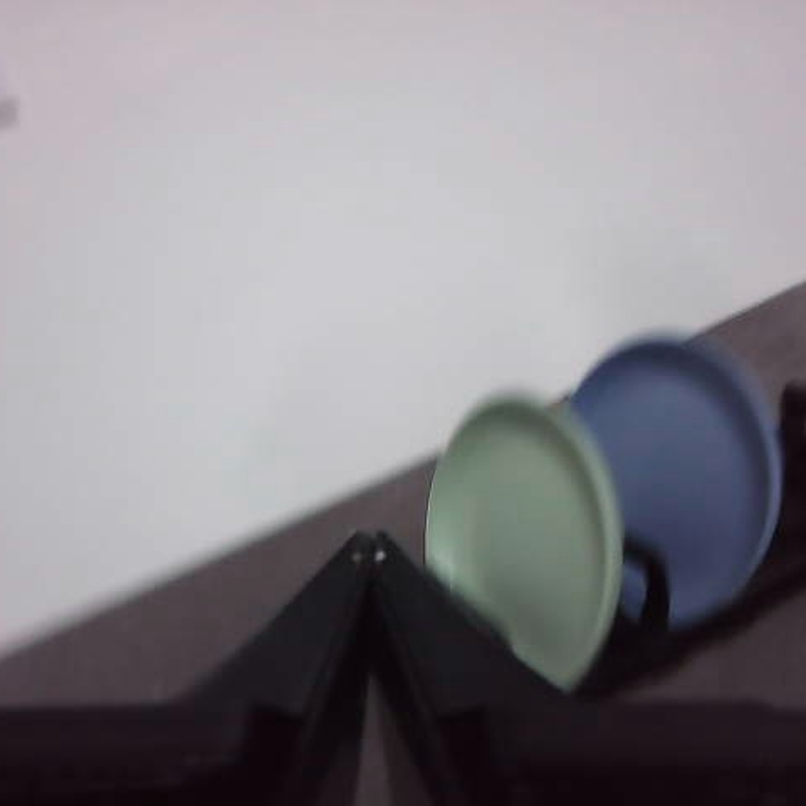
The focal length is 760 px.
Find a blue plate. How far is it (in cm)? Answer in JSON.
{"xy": [679, 418], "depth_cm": 52.3}
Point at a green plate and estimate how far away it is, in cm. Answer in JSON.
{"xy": [521, 511], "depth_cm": 51.0}
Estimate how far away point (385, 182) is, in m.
0.792
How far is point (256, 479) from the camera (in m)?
0.802
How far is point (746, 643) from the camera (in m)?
0.487
